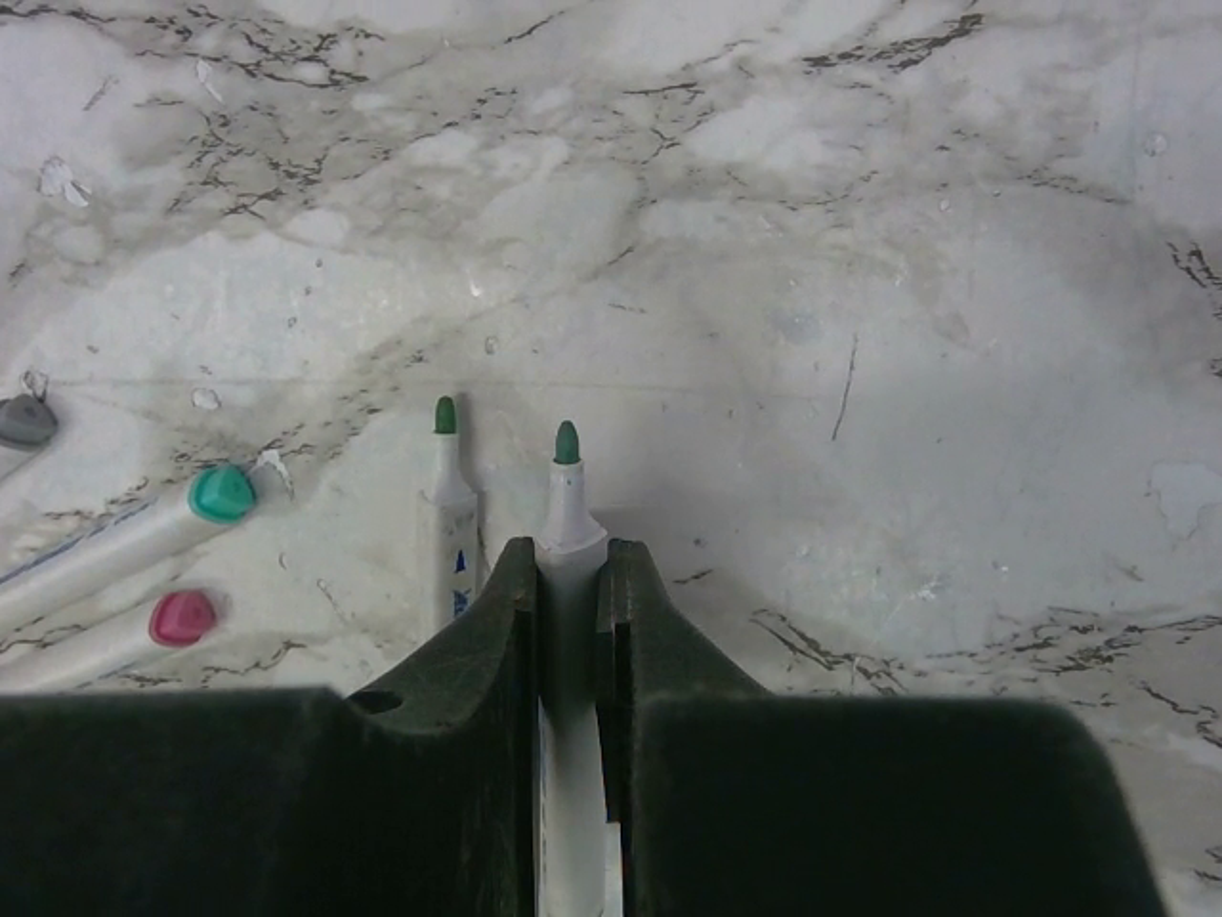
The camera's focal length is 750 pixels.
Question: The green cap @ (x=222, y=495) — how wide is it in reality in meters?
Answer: 0.012 m

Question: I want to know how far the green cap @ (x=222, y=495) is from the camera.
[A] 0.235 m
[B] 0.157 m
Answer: B

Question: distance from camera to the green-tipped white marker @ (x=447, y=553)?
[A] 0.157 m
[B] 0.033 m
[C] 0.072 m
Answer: A

